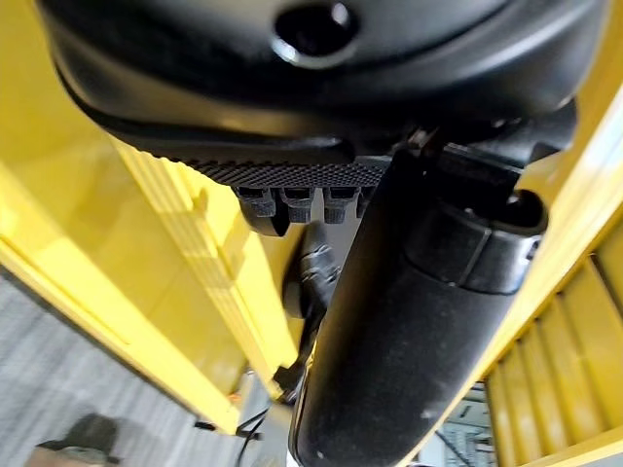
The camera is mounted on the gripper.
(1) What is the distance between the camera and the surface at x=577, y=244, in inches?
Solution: 11.0 in
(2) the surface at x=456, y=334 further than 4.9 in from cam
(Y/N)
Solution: N
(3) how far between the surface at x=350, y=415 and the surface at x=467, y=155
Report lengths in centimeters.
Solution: 6.8 cm
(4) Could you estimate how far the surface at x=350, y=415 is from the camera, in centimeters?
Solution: 7.7 cm
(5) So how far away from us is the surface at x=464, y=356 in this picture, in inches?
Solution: 2.5 in
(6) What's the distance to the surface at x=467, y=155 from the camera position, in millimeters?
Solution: 54 mm
